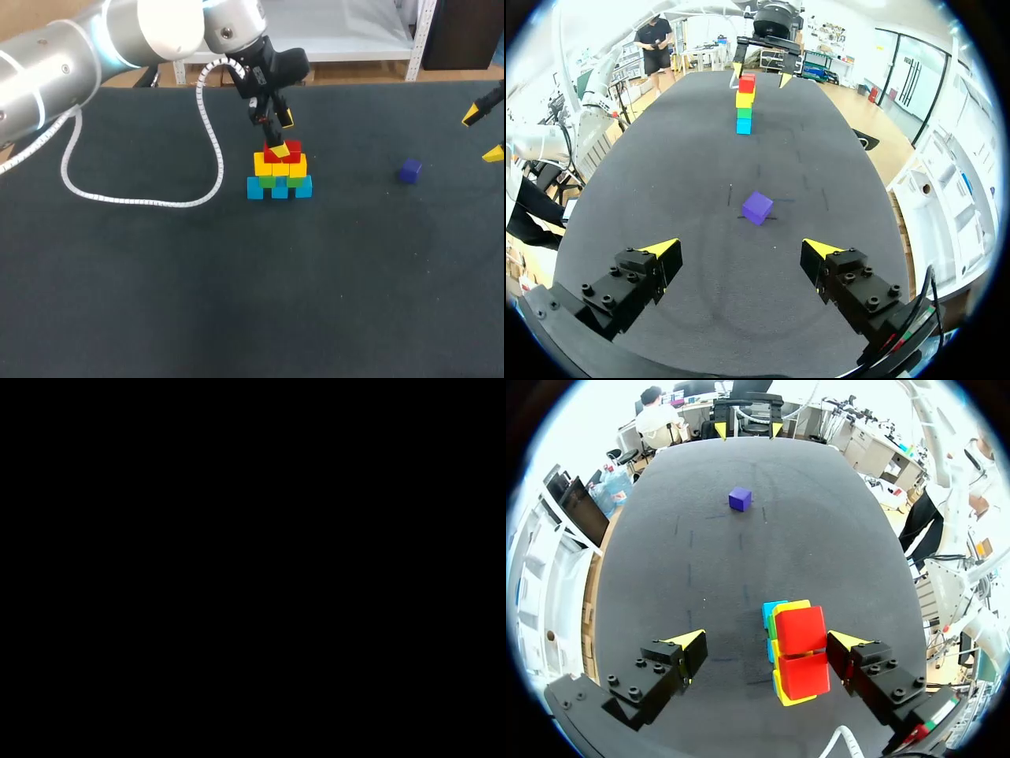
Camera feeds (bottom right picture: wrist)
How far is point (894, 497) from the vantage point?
4.878 ft

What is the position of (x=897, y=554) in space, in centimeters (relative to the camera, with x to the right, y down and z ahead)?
(31.4, -4.2, 30.0)

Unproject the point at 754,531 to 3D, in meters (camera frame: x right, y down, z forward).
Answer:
(-0.018, -0.070, 0.275)

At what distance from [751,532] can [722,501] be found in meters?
0.097

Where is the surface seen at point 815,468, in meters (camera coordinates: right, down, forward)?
(0.139, -0.293, 0.385)

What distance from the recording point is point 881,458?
3.961ft

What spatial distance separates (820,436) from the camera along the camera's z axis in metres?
1.748

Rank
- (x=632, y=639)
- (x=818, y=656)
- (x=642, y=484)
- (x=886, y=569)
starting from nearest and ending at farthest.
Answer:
(x=818, y=656) → (x=632, y=639) → (x=886, y=569) → (x=642, y=484)

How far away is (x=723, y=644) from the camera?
201 millimetres

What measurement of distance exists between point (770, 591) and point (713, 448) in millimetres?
479

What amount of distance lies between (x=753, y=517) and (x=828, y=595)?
18.5 cm

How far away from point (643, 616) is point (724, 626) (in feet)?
0.437

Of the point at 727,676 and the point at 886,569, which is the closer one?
the point at 727,676

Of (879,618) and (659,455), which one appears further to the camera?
(659,455)

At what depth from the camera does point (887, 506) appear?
162.5 centimetres

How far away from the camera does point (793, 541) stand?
27.6 centimetres

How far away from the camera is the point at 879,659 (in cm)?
6.1

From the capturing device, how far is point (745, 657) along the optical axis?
0.651 ft

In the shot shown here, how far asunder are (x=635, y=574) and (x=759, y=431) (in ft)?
6.514

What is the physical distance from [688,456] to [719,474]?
0.169 m

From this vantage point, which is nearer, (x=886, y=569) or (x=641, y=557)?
(x=641, y=557)

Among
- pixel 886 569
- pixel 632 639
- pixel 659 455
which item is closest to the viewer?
pixel 632 639

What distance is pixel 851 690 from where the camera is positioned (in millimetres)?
66
